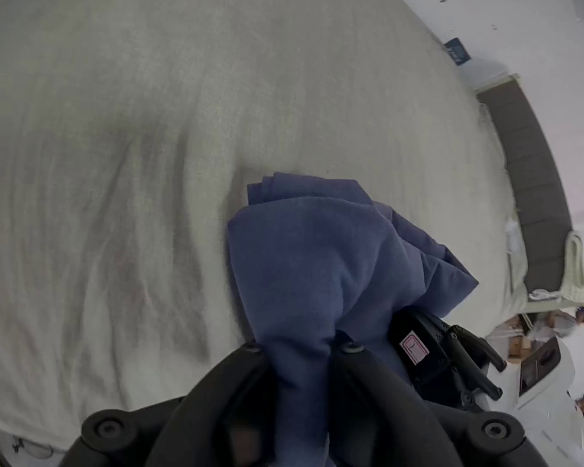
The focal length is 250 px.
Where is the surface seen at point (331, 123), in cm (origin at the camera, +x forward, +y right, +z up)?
(18.2, 3.1, 8.8)

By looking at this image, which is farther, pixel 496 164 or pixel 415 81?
pixel 496 164

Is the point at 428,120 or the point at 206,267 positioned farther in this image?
the point at 428,120

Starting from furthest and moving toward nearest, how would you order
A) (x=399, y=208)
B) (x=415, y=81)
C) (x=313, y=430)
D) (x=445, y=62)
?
(x=445, y=62) > (x=415, y=81) > (x=399, y=208) > (x=313, y=430)

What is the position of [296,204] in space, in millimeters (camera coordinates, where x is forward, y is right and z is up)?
(110, 2, 13)

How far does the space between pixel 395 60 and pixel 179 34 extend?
347mm

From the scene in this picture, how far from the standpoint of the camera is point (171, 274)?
10.4 cm

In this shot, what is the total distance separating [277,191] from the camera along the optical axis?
0.401ft

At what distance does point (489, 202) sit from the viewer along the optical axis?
0.53 metres

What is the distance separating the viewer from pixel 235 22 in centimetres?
14.0

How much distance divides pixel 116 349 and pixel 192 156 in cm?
10.0

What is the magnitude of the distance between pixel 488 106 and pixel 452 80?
57.3cm

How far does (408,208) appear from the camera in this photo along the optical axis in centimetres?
23.4

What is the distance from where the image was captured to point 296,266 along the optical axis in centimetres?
10.3

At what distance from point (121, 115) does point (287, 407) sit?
15.1 cm

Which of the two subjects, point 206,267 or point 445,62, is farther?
point 445,62

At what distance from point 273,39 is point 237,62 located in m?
0.05

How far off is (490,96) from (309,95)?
1.41 metres

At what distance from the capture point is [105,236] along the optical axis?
0.288 ft

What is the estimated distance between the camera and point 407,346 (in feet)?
0.51

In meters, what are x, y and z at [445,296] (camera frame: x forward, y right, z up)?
(0.159, 0.116, -0.049)

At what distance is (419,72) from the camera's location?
0.38 meters

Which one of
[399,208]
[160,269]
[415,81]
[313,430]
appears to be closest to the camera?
[313,430]
